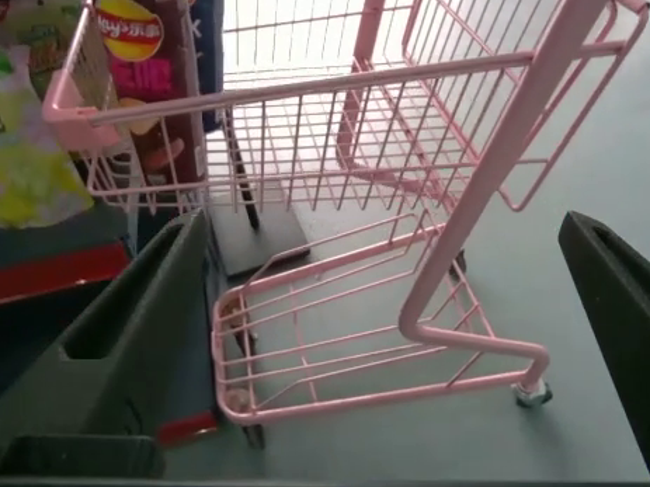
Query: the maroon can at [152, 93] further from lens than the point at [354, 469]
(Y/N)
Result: N
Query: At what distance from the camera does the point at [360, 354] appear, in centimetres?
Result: 100.1 centimetres
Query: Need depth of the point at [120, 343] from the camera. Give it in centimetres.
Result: 7.5 centimetres
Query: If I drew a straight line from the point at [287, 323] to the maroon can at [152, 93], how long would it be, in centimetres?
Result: 75.3 centimetres
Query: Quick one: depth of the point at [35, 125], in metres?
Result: 0.511 metres
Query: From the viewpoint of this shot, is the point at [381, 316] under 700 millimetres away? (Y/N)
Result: N
